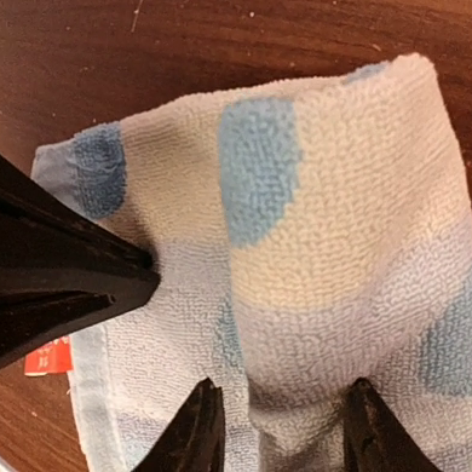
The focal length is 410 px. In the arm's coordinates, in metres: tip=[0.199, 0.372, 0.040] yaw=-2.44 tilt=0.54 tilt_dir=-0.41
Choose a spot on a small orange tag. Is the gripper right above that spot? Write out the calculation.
Small orange tag: at (53, 357)
Spot straight below the gripper: (282, 398)
Gap right in the picture ≈ -0.094 m
Gap up in the picture ≈ -0.009 m, after correcting for the viewing angle (in raw pixels, the point is above the landing spot)
Picture right, in the arm's axes = (cos(yaw), sin(yaw)) = (cos(-2.44), sin(-2.44)) = (-0.764, -0.645)
Picture up, in the arm's axes = (-sin(yaw), cos(yaw)) = (0.645, -0.764)
Move = gap right · picture right + gap up · picture up = -0.094 · (-0.764, -0.645) + (-0.009) · (0.645, -0.764) = (0.066, 0.068) m
Goal = tip + move = (0.199, 0.372) + (0.066, 0.068) = (0.265, 0.440) m
Length of the move = √(0.066² + 0.068²) = 0.095 m
Lined up (within 0.02 m)? 0.095 ≥ 0.02, so no
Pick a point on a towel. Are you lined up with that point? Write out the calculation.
Towel: at (300, 206)
Spot straight below the gripper: (282, 398)
Gap right in the picture ≈ 0.009 m
Gap up in the picture ≈ 0.048 m
Picture right, in the arm's axes = (cos(yaw), sin(yaw)) = (cos(-2.44), sin(-2.44)) = (-0.764, -0.645)
Picture up, in the arm's axes = (-sin(yaw), cos(yaw)) = (0.645, -0.764)
Move = gap right · picture right + gap up · picture up = 0.009 · (-0.764, -0.645) + 0.048 · (0.645, -0.764) = (0.024, -0.042) m
Goal = tip + move = (0.199, 0.372) + (0.024, -0.042) = (0.223, 0.330) m
Length of the move = √(0.024² + (-0.042)²) = 0.048 m
Lined up (within 0.02 m)? 0.048 ≥ 0.02, so no
